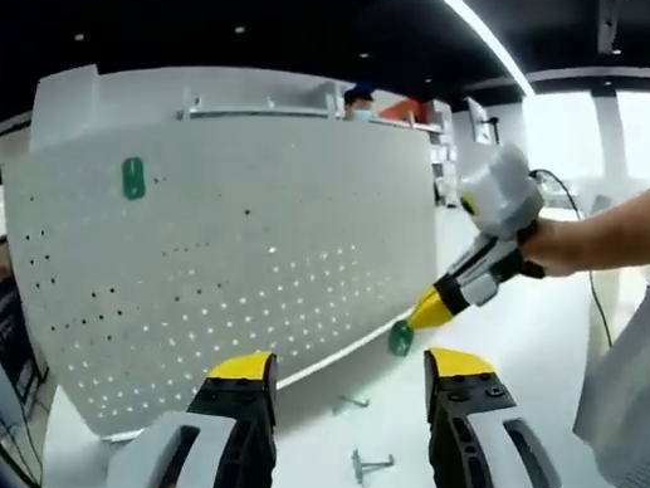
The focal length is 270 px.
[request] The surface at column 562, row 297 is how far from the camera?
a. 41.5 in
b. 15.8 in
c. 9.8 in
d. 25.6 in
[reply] b
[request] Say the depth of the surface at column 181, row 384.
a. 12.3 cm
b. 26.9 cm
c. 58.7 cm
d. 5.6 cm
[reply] b
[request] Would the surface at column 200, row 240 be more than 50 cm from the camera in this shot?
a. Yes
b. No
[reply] b
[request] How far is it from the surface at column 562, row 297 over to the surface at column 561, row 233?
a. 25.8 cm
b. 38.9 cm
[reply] b
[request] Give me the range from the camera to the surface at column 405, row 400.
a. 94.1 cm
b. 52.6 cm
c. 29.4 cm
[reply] c
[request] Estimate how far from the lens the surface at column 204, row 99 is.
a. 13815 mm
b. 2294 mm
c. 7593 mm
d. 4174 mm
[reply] b
